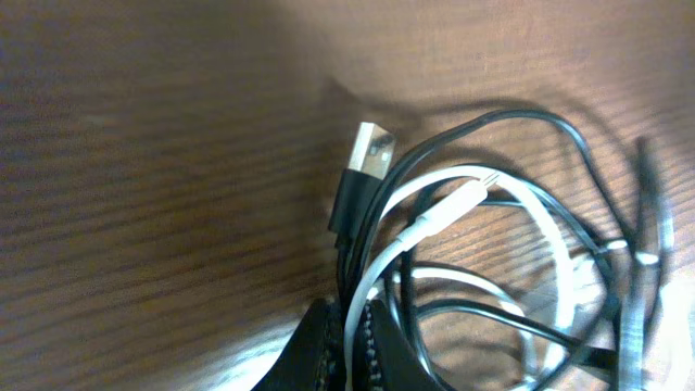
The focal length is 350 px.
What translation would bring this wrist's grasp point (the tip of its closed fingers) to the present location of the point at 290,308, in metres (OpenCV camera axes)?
(-0.016, -0.001, 0.007)

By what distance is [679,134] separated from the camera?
172mm

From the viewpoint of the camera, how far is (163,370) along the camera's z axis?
0.091 metres

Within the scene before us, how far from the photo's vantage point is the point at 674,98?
0.168 meters

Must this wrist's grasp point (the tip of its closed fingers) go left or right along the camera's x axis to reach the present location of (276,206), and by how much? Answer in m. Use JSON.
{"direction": "left", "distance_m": 0.020}

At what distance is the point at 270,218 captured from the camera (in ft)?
0.323

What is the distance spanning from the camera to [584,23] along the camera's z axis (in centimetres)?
14.1

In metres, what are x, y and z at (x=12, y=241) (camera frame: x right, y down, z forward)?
(-0.074, 0.010, 0.077)

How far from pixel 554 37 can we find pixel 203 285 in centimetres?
15.1

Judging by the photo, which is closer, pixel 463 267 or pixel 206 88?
pixel 206 88

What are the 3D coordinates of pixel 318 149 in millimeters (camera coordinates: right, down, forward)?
(-9, -13, 102)

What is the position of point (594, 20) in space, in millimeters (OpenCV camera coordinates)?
(100, -72, 143)

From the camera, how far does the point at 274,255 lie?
9.9cm

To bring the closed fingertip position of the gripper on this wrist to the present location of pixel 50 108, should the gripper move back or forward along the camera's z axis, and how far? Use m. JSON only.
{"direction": "back", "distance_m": 0.018}

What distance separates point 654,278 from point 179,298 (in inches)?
8.16

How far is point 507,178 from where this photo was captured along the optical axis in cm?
12.4

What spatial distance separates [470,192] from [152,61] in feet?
0.323

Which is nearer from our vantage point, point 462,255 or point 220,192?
point 220,192

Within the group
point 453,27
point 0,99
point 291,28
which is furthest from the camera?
point 453,27

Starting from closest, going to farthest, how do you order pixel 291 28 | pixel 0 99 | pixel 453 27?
1. pixel 0 99
2. pixel 291 28
3. pixel 453 27

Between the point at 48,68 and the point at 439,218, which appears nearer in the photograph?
the point at 48,68

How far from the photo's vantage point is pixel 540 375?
0.139 meters

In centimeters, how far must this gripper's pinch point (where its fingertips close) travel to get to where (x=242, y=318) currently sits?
2.9

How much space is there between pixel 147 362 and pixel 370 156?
0.080 m

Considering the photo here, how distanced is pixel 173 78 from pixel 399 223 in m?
0.075

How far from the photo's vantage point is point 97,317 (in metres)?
0.084
